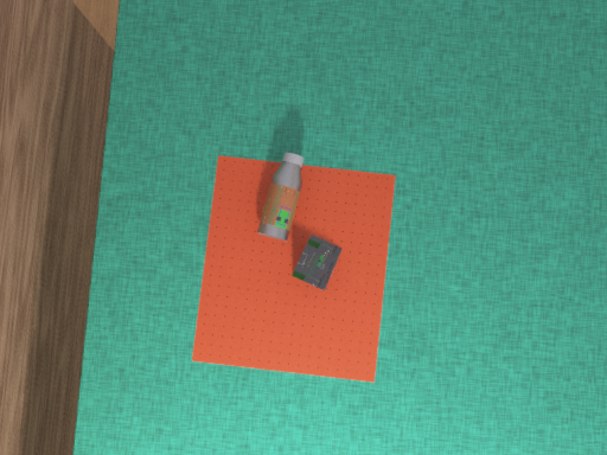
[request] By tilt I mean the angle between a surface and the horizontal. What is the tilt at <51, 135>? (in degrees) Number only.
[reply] 90
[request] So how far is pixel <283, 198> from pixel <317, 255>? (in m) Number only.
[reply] 0.10
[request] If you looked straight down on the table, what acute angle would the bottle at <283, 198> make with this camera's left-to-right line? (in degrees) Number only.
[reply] 75
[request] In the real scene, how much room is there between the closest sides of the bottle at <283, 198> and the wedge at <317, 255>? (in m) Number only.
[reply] 0.03
